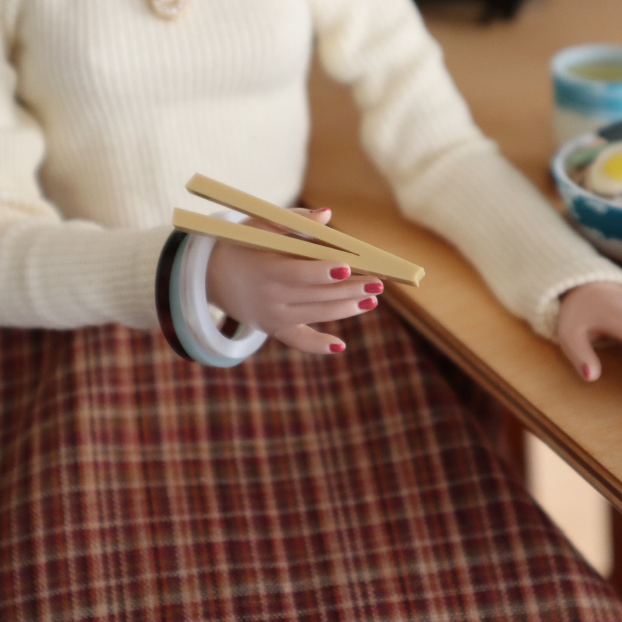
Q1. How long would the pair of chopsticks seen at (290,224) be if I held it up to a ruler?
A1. 3 centimeters.

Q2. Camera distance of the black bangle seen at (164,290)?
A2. 14 centimeters.

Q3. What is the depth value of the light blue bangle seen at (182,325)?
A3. 14 centimeters.

